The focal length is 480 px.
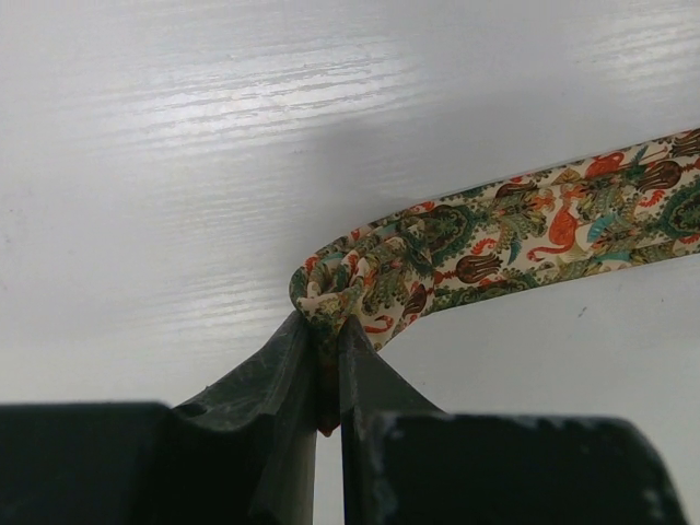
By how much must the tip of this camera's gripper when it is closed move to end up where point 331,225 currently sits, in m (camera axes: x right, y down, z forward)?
(-0.001, -0.034, 0.051)

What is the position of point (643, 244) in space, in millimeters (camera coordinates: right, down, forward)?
(123, -7, 199)

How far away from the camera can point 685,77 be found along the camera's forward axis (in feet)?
0.619

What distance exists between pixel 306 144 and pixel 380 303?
7.3cm

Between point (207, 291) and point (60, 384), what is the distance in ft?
0.278

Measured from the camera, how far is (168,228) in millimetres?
199

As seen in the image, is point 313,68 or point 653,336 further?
point 653,336

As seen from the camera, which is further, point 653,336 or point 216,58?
point 653,336

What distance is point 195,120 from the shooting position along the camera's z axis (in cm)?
18.8

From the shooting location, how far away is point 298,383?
0.092 metres

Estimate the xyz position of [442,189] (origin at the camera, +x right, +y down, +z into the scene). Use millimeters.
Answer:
(38, -30, 198)

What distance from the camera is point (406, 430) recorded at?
0.033 m

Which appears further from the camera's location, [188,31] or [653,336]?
[653,336]

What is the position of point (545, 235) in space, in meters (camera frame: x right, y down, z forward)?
(0.080, -0.011, 0.196)

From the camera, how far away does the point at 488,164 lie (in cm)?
19.6

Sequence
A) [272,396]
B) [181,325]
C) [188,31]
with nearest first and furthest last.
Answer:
[272,396] < [188,31] < [181,325]

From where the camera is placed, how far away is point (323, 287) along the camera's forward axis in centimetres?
14.5

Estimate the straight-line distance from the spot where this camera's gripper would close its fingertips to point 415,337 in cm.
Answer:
7.6

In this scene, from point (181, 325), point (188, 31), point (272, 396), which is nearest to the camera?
point (272, 396)

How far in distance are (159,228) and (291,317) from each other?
95 mm

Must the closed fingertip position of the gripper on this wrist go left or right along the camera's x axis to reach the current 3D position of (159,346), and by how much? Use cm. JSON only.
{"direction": "left", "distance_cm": 8.0}

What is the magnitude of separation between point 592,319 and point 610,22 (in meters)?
0.123

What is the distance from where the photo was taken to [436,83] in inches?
7.37

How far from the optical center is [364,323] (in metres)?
0.156

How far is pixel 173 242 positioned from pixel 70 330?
6.4cm

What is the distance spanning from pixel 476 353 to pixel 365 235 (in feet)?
0.260

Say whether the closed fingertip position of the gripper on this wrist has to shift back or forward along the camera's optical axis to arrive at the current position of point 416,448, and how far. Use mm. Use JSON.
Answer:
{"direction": "back", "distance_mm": 118}
